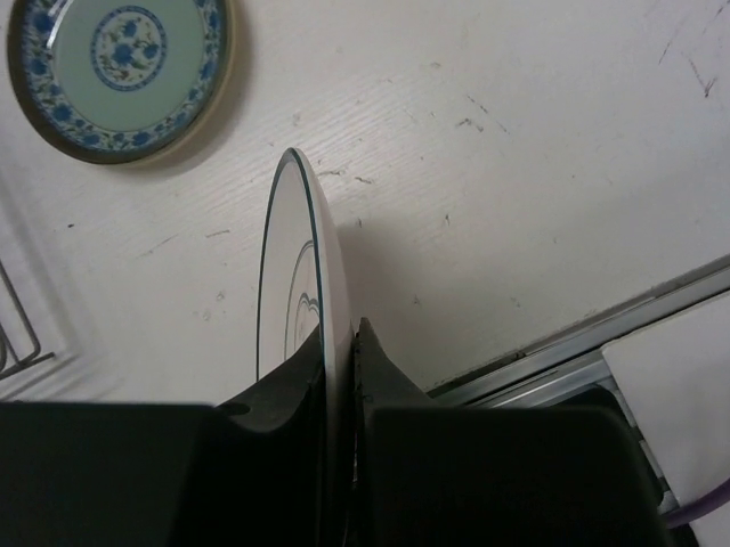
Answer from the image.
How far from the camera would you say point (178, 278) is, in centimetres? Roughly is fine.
29 centimetres
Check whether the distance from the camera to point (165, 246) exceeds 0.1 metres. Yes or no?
Yes
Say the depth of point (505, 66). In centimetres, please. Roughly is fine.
25 centimetres
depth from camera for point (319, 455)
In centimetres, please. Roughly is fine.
9 centimetres
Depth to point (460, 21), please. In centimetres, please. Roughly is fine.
25 centimetres
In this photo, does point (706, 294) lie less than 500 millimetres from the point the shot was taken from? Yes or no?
Yes
